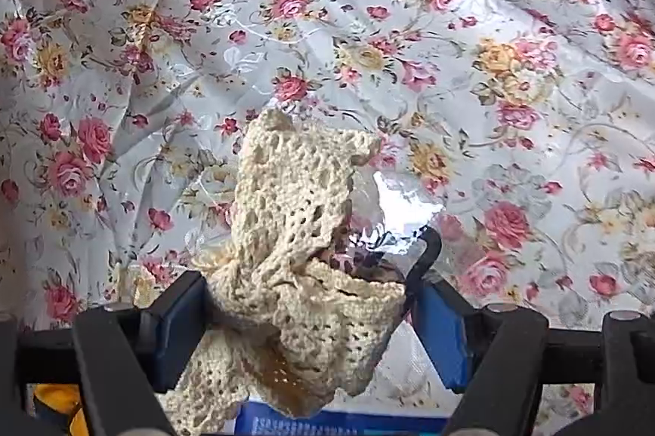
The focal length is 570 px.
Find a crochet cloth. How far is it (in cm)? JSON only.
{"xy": [298, 252], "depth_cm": 12.3}
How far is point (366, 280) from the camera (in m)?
0.12
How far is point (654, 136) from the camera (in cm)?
29.2
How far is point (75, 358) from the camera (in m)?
0.08
